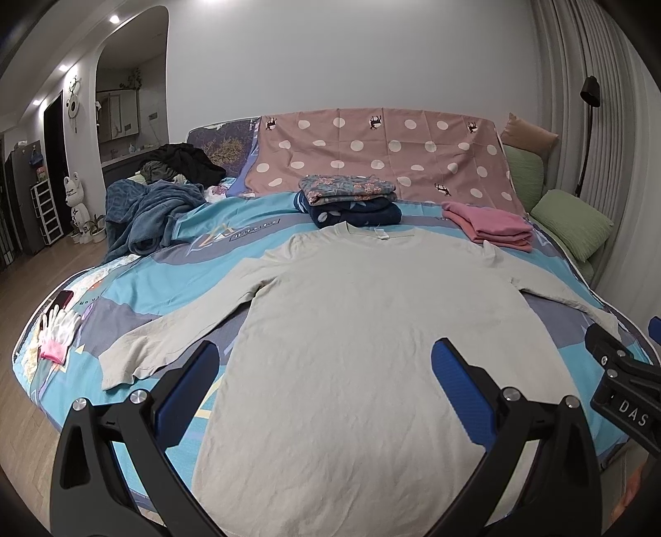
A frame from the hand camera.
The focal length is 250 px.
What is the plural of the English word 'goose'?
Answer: Geese
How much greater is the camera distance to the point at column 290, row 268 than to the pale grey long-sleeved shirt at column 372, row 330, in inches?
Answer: 5.0 inches
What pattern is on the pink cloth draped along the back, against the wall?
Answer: It has white spots, with a few small dark animal-like figures.
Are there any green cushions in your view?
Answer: Yes, on the right.
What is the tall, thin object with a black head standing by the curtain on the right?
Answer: A floor lamp
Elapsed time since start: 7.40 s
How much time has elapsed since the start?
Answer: 7.40 s
